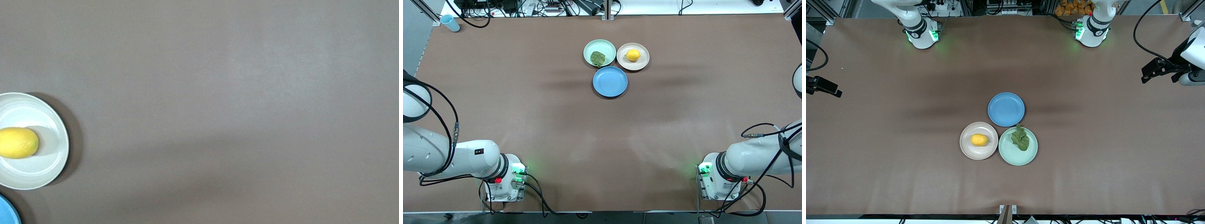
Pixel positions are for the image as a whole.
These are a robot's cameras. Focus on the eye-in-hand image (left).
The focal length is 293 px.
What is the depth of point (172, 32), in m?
0.57
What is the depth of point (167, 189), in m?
0.61
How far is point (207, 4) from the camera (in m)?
0.56
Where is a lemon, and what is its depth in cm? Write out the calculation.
Location: (16, 142)
Endpoints: (18, 127), (18, 158)
Size in pixels = 158 - 127 = 31 px
True size ≈ 5.9 cm
Depth = focal length * true size / size in pixels = 293 * 5.9 / 31 = 55.8 cm
